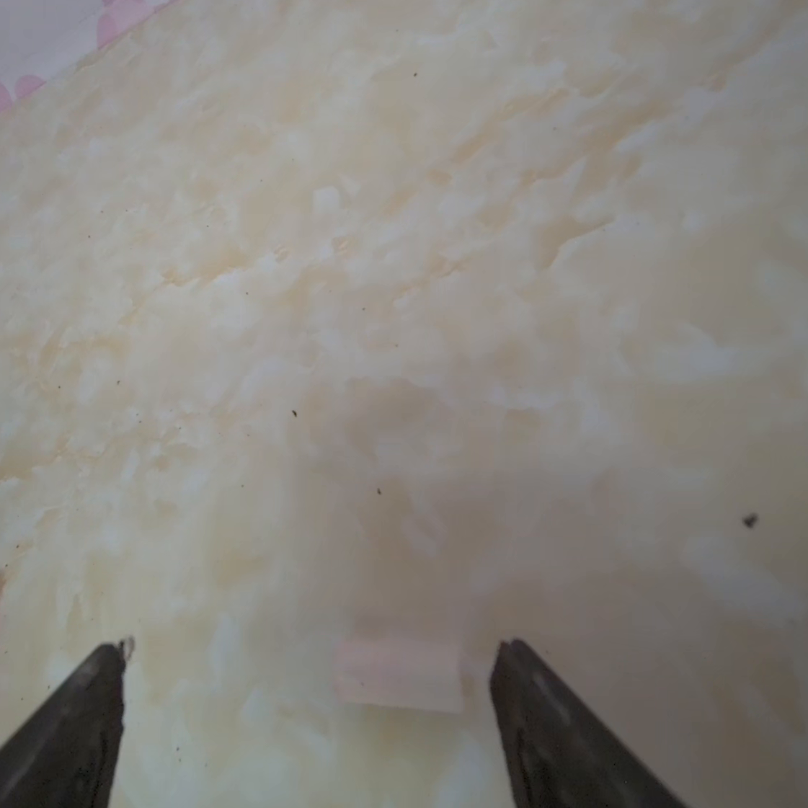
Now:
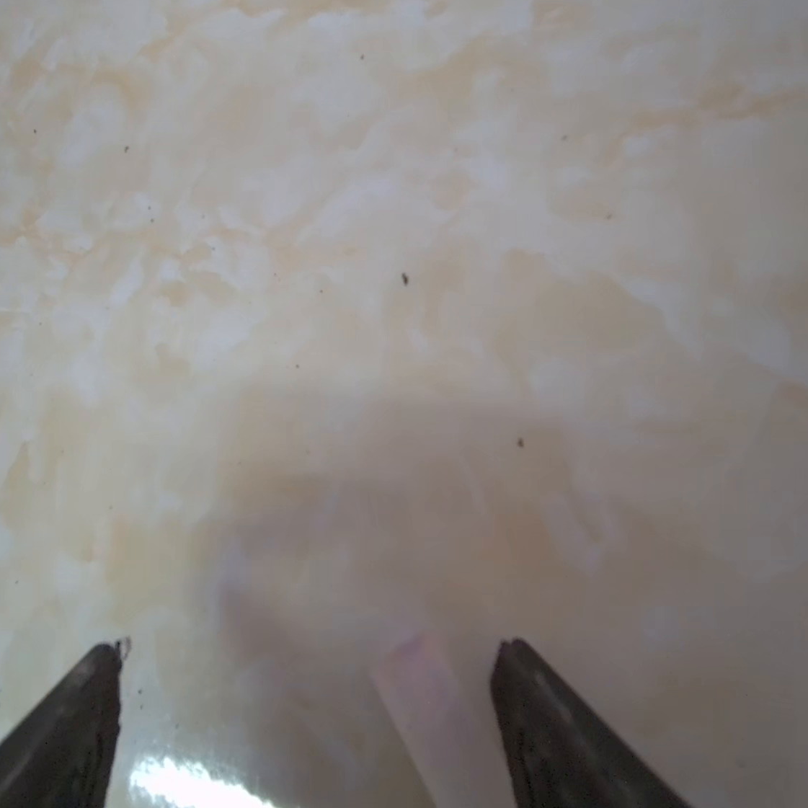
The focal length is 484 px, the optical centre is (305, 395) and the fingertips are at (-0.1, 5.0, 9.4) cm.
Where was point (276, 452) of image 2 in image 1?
[239, 546]
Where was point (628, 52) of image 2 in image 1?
[386, 254]
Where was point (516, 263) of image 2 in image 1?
[353, 386]
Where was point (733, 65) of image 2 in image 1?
[438, 248]
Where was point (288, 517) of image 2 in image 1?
[254, 587]
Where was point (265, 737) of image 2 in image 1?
[268, 751]
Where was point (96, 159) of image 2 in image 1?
[100, 393]
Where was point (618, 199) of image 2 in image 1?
[398, 334]
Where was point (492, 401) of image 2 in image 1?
[356, 470]
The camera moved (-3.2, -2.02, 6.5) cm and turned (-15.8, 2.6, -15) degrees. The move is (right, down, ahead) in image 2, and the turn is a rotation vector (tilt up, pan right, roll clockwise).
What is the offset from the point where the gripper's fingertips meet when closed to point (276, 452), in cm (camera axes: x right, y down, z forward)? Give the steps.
Match in image 1: (239, 546)
Lens distortion: small
Corrected for the turn = (239, 546) rotated by (15.8, -2.6, 15) degrees = (201, 386)
Disparity in x = 201 - 276 = -75 px
Pixels from centre = 201 - 305 = -104 px
Depth = (focal length * move right - pixels from centre * move ahead) / disparity = (484 * (-3.2) - (-104) * 6.5) / (-75) = (-1548.8 - (-676)) / (-75) = -872.8 / (-75) = 11.6 cm
Right of the camera = (x - centre x) * depth / focal length = (276 - 305) * 11.6 / 484 = -0.7 cm
Down from the camera = (y - centre y) * depth / focal length = (452 - 395) * 11.6 / 484 = 1.4 cm
Offset = (right, down, depth) - fingertips = (-0.7, 1.4, 11.6) - (-0.1, 5.0, 9.4) = (-0.6, -3.6, 2.2) cm
Would the fingertips close on that exact spot? no
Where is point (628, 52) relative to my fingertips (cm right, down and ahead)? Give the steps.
Match in image 1: (386, 254)
Lens distortion: small
Corrected for the turn = (386, 254) rotated by (15.8, -2.6, 15) degrees = (428, 124)
Disparity in x = 428 - 628 = -200 px
Pixels from centre = 428 - 305 = 123 px
Depth = (focal length * move right - pixels from centre * move ahead) / disparity = (484 * (-3.2) - 123 * 6.5) / (-200) = (-1548.8 - 799.5) / (-200) = -2348.3 / (-200) = 11.7 cm
Right of the camera ~ 7.8 cm
Down from the camera ~ -7.7 cm
Offset = (right, down, depth) - fingertips = (7.8, -7.7, 11.7) - (-0.1, 5.0, 9.4) = (7.9, -12.7, 2.3) cm
Would the fingertips close on that exact spot? no
